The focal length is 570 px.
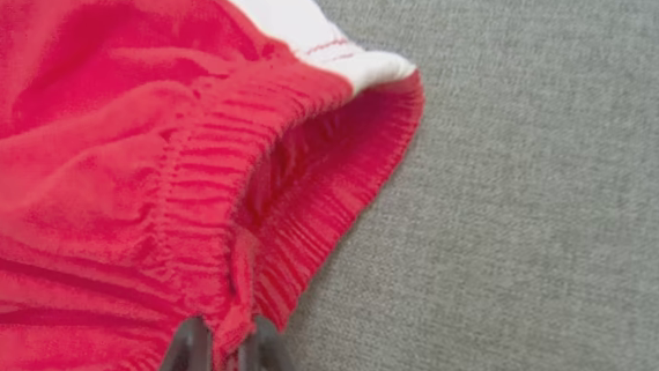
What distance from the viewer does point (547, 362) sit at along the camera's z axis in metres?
0.11

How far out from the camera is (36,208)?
0.383 ft

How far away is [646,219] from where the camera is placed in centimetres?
12.6

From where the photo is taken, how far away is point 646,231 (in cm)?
12.4

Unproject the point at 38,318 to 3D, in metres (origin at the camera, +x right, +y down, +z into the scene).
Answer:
(-0.071, 0.032, 0.128)

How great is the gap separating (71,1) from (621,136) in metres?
0.14

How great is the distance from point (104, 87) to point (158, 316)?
67 mm

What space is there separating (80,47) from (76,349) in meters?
0.08

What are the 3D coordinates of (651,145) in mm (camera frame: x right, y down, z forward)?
(69, -8, 135)

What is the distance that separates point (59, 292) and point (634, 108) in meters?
0.14

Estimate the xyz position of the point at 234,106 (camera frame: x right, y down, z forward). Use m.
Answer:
(-0.019, -0.015, 0.113)

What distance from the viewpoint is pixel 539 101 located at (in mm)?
144

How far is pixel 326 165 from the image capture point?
0.14 m

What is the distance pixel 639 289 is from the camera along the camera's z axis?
0.390 feet

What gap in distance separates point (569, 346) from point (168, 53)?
0.11 metres

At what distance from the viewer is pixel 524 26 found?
15.7 cm

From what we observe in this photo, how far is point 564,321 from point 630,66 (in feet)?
0.21

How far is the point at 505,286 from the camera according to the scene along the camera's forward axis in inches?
4.82
